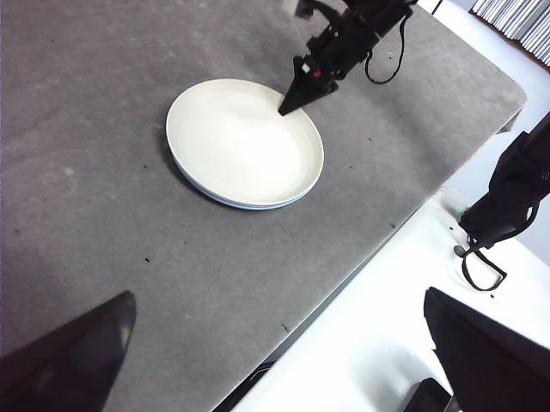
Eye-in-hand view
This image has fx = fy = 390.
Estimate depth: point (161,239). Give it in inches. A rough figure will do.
Around 17 inches
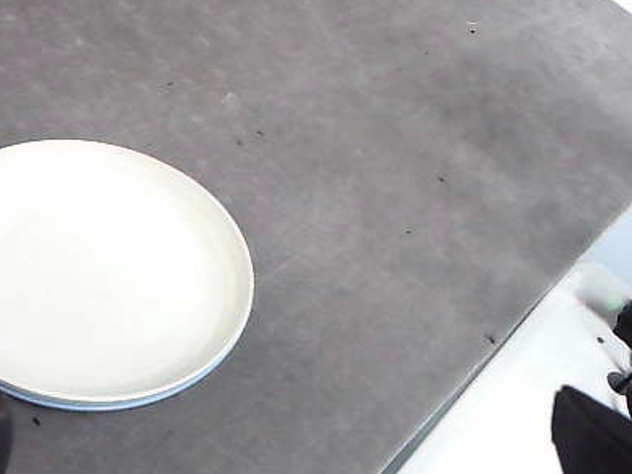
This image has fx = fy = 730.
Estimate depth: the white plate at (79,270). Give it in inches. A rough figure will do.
Around 19 inches
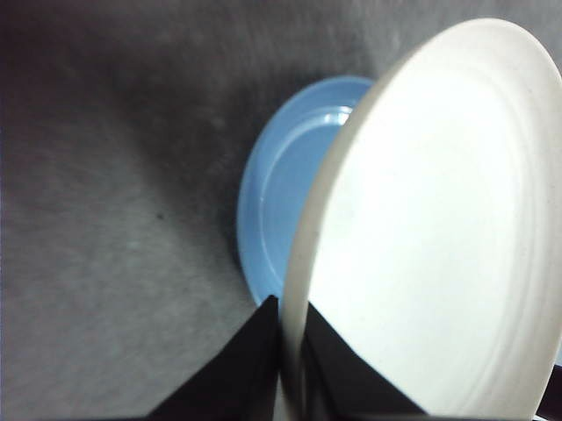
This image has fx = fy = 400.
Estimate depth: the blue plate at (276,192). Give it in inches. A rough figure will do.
Around 11 inches
